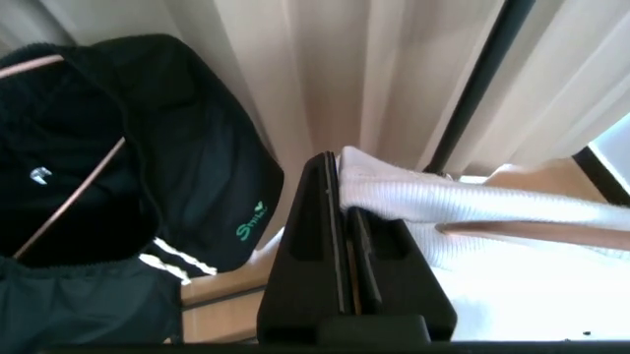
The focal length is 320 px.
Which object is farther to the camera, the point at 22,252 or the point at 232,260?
the point at 232,260

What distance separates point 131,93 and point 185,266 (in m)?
0.223

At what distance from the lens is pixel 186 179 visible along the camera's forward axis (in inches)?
15.51

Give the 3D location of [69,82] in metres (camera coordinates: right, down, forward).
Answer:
(-0.213, -0.086, 0.279)

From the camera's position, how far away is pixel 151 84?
1.074 ft

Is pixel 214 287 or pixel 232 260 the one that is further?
pixel 214 287

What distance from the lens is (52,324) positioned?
11.79 inches

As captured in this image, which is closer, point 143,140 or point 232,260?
point 143,140

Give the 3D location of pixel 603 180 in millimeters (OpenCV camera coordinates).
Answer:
(1163, 6, 1253)

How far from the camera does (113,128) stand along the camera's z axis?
0.327m

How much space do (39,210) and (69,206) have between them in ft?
0.075

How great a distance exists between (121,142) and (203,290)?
3.281 ft

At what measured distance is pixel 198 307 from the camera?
1176 mm

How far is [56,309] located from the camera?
29.3 centimetres

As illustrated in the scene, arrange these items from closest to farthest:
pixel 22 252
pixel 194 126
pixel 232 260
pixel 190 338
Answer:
pixel 22 252 < pixel 194 126 < pixel 232 260 < pixel 190 338

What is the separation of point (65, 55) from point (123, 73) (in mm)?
51

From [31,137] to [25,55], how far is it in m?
0.069

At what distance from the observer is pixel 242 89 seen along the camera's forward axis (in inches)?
21.00

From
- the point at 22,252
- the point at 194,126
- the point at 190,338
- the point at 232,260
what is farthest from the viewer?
the point at 190,338

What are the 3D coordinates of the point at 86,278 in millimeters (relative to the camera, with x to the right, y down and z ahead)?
(-210, 93, 295)

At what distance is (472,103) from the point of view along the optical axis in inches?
12.78

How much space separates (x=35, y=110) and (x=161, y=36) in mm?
139

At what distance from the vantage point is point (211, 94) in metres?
0.408
